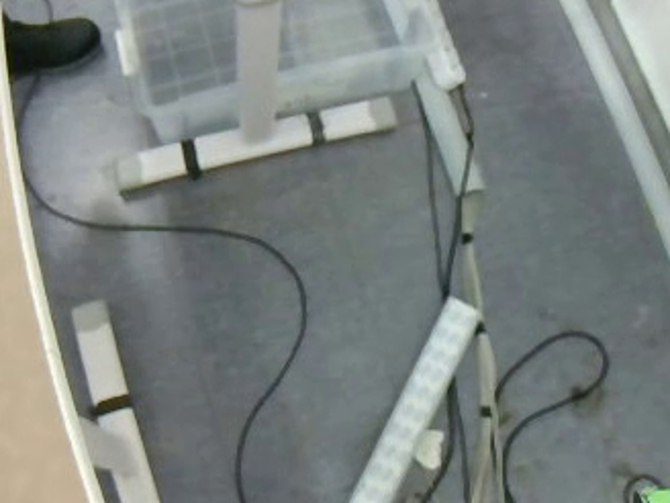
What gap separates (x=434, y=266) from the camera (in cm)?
126.0

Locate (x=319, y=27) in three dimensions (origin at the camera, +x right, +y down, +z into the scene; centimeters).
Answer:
(-3.9, -43.4, 140.2)

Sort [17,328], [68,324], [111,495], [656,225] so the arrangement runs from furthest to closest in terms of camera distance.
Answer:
[656,225], [68,324], [111,495], [17,328]

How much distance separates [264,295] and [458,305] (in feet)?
1.061

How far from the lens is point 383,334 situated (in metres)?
1.215

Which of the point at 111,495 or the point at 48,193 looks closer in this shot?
the point at 111,495

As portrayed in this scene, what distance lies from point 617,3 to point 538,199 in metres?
0.473

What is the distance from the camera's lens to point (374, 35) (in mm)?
1408

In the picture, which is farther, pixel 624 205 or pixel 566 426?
pixel 624 205

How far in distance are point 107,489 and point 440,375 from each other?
0.561 metres

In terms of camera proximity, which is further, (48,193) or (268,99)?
(48,193)

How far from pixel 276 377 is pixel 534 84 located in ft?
2.461

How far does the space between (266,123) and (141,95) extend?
8.52 inches

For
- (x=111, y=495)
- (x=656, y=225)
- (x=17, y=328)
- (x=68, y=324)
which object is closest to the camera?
(x=17, y=328)

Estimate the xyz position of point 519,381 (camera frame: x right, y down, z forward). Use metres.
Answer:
(0.311, 0.218, 1.210)

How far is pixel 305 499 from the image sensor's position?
112.0cm

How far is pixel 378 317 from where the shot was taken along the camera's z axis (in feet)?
4.009

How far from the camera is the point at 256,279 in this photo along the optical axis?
48.32 inches

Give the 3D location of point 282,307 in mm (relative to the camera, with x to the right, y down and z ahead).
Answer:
(-86, 91, 1216)

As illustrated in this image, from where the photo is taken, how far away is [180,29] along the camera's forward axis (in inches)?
52.76

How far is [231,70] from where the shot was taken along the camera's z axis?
4.372 feet

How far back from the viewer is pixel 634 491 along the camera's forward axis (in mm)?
1164

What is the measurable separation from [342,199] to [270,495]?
511mm
